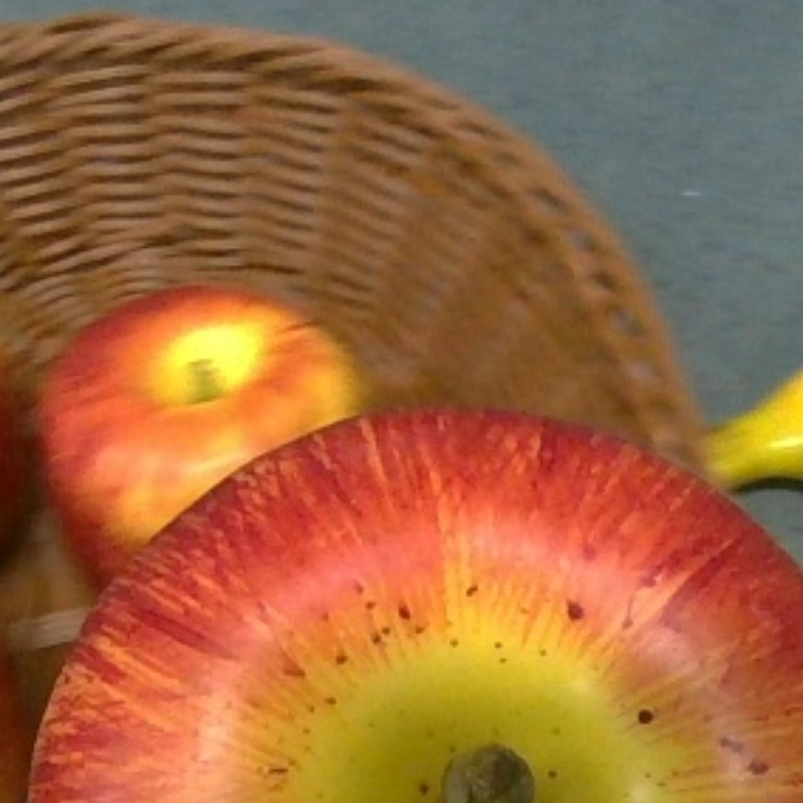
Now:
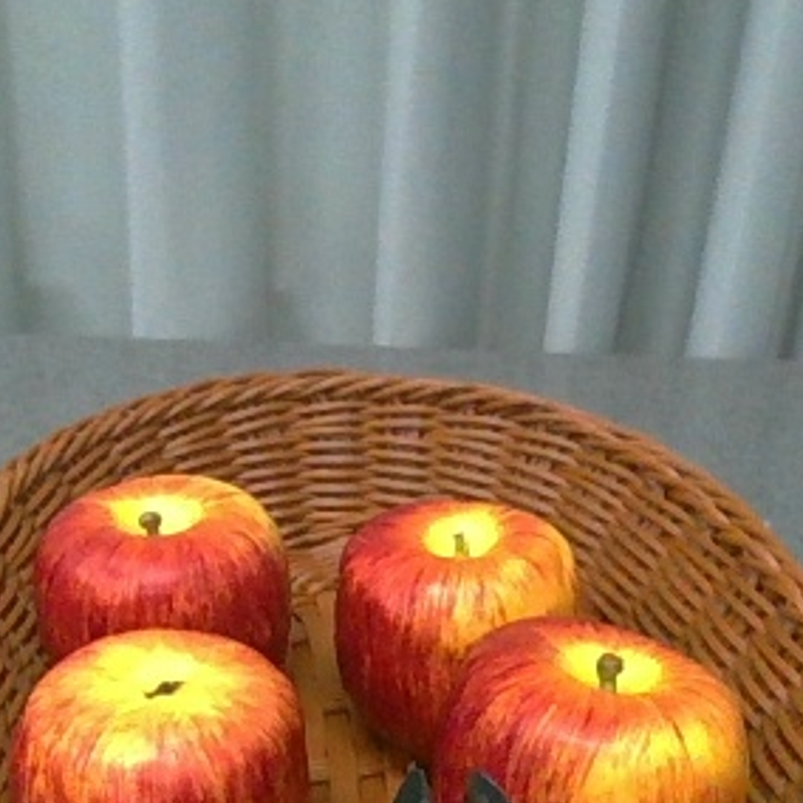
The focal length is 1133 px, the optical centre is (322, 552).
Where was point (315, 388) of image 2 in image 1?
[78, 49]
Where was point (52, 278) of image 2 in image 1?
out of view
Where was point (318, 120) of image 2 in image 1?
out of view
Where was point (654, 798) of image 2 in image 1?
out of view
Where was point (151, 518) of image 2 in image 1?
out of view
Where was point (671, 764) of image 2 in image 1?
out of view
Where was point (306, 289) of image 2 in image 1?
out of view
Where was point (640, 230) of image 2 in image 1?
out of view
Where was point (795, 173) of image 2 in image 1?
out of view
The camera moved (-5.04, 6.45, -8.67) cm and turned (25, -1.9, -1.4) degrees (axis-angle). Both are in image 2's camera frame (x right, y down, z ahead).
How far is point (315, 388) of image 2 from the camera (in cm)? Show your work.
Match in image 1: (78, 49)
Lens distortion: small
Without the rotation = (78, 49) rotated by (-25, 1.9, 1.4) degrees = (142, 570)
Parallax in y = 570 - 388 = 182 px
Pixels from centre = 570 - 552 = 18 px
Depth = (focal length * move down - pixels from centre * move ahead) / parallax = (1133 * 6.45 - 18 * (-8.67)) / 182 = (7307.85 - (-156.06)) / 182 = 7463.91 / 182 = 41.0 cm
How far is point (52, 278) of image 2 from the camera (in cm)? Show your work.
Match in image 1: out of view, so can't triangulate
Depth by eye ~ 69.7 cm
